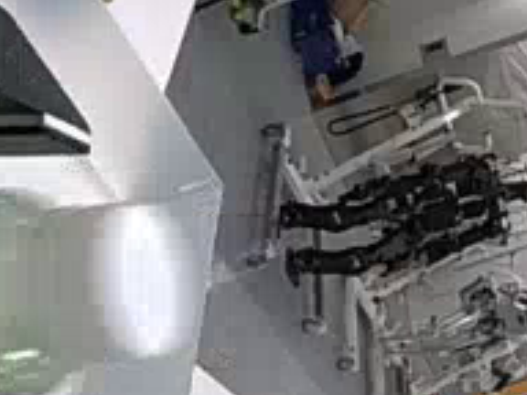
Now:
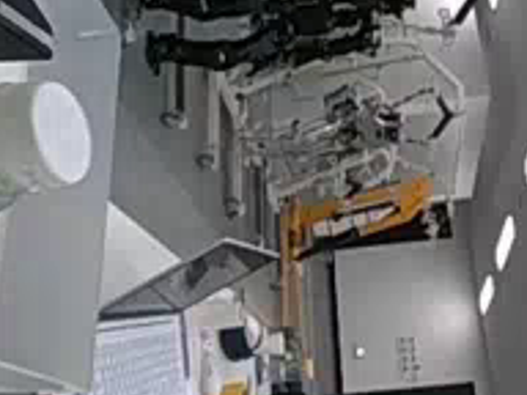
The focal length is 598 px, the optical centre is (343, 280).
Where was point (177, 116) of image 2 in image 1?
[316, 322]
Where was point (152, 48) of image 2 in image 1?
[291, 262]
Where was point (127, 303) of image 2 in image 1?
out of view
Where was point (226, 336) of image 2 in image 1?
out of view
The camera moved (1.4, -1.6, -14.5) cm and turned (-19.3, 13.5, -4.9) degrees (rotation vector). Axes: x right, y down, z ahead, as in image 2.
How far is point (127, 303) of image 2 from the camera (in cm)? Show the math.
Same point in image 1: out of view, so can't triangulate
Estimated depth ≈ 82.6 cm
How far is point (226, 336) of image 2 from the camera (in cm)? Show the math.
Same point in image 1: out of view, so can't triangulate
Estimated depth ≈ 140.3 cm
